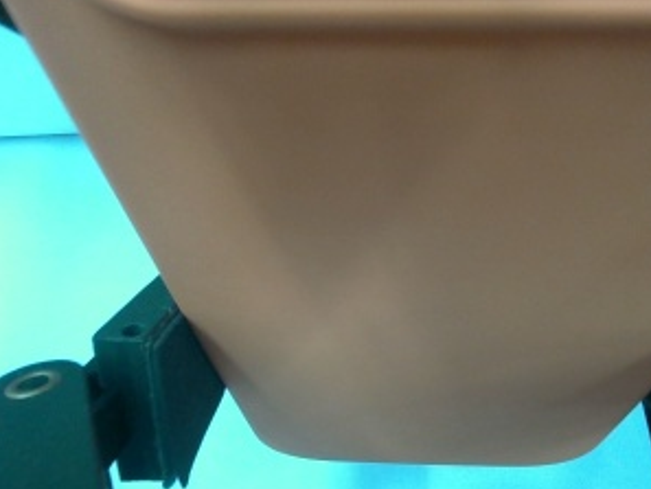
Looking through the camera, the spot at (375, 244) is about 2.0 inches away.
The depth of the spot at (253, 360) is 3.0 inches.
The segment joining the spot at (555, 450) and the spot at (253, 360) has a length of 2.5 inches.
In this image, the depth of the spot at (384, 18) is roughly 1.3 inches.
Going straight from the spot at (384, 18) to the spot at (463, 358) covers 2.0 inches.
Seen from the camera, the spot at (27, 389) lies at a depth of 2.6 inches.
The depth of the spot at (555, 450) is 3.6 inches.
